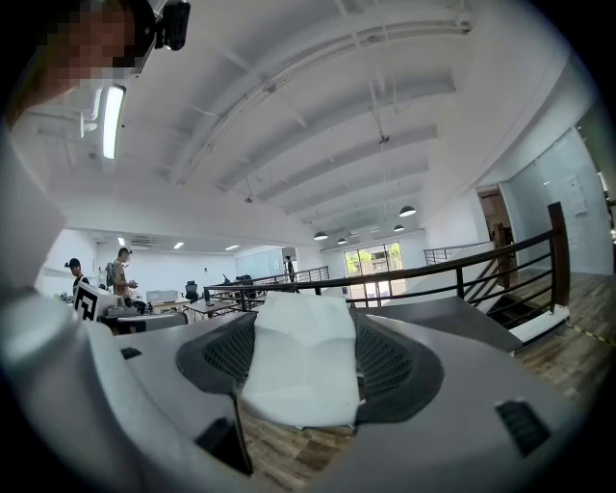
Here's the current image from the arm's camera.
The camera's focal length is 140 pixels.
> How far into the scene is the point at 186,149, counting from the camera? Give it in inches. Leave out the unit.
79.6
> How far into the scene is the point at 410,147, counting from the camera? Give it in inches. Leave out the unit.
124.5
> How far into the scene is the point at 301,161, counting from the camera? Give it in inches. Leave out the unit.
144.6
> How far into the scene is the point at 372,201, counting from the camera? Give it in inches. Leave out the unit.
242.7
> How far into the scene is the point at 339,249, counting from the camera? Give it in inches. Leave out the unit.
306.8
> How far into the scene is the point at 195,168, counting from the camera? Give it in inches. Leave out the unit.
100.1
